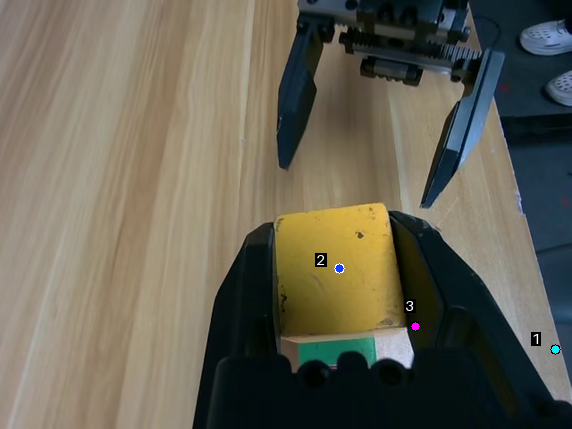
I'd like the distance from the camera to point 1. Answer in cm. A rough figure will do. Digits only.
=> 23
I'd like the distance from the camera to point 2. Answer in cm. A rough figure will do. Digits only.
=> 11
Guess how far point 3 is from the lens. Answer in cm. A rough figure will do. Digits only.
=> 10
